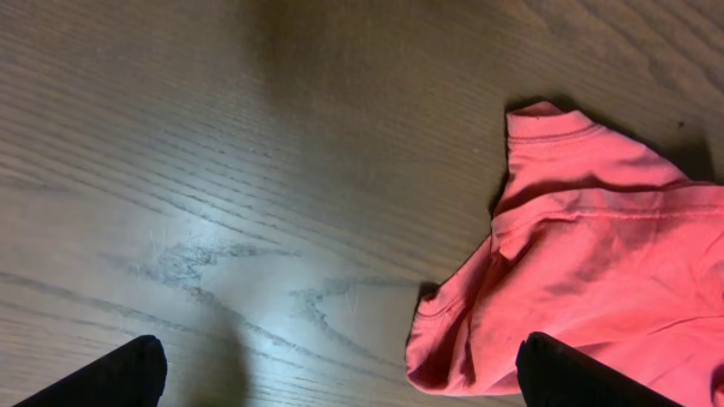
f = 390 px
the red fabric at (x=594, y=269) from gripper fingertips - 22.0 cm
